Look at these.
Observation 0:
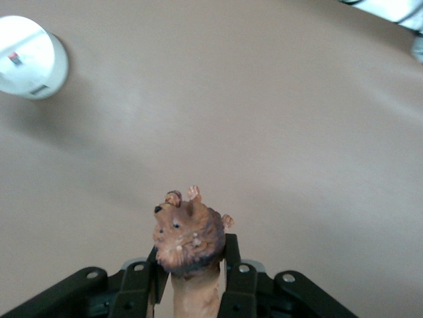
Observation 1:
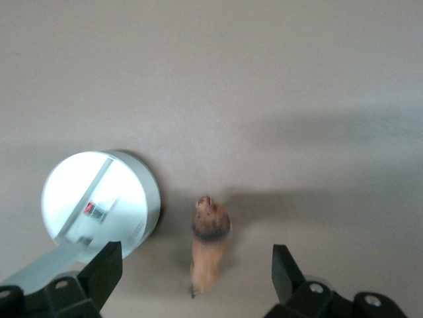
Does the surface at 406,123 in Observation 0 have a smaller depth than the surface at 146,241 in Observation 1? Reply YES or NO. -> NO.
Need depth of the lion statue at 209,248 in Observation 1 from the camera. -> 21.5 centimetres.
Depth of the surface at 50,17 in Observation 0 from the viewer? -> 42.0 centimetres.
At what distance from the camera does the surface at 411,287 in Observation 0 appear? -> 42.1 centimetres.
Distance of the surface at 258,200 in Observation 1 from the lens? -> 26.9 centimetres.
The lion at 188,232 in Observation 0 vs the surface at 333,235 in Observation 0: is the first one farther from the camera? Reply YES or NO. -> NO.
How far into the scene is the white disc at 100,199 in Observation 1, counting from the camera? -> 26.9 centimetres.
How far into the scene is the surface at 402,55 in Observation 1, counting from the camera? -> 23.8 centimetres.
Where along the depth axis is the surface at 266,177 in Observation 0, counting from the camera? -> 42.0 centimetres.
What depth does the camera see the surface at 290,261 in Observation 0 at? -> 42.3 centimetres.
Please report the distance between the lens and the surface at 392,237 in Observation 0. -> 41.9 centimetres.
